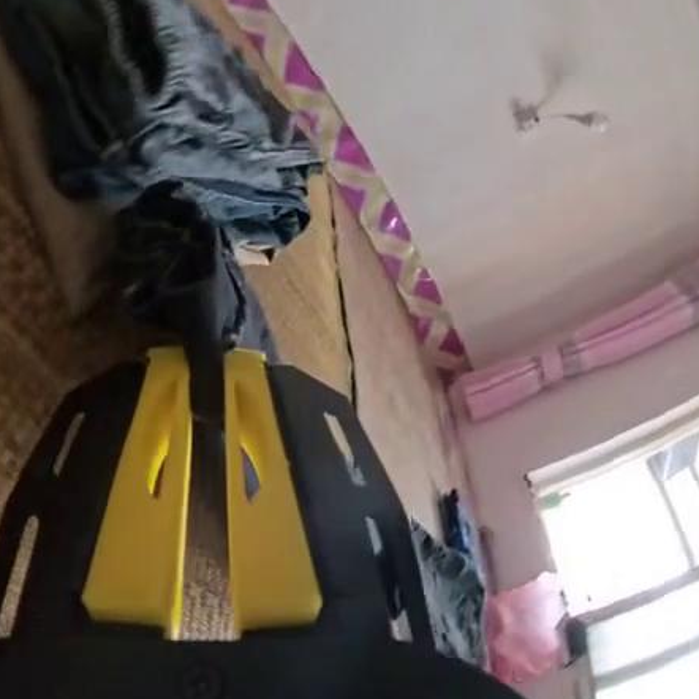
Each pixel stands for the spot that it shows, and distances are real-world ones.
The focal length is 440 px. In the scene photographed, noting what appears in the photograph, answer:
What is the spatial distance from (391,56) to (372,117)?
0.560 metres

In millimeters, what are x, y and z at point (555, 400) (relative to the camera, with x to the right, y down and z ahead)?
(2334, 556, 4838)

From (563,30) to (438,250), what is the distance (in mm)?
2441

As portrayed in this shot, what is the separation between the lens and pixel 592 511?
4196 millimetres

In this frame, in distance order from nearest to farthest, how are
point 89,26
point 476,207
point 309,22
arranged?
point 89,26, point 309,22, point 476,207

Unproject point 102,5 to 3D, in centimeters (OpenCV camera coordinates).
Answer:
(-25.0, -39.7, 35.7)

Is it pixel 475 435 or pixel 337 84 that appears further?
pixel 475 435

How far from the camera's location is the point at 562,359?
15.707ft

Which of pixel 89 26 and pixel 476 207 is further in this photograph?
pixel 476 207

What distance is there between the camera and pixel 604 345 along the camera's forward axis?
15.171 feet

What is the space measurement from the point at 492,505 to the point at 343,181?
352.9 centimetres

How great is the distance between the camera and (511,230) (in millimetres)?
4471

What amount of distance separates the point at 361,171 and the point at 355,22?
4.273 ft

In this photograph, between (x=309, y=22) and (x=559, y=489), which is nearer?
(x=309, y=22)

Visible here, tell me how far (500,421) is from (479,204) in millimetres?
2360

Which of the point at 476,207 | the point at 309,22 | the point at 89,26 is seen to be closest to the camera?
the point at 89,26

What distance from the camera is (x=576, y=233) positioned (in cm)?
454.6

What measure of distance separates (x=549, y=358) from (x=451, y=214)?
190.7cm

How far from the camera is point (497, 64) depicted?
335.9 centimetres

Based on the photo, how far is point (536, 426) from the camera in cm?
480.1

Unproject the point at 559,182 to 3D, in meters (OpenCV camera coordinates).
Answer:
(2.169, -1.598, 4.155)

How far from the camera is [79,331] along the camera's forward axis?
527 millimetres

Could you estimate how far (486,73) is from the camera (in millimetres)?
3414
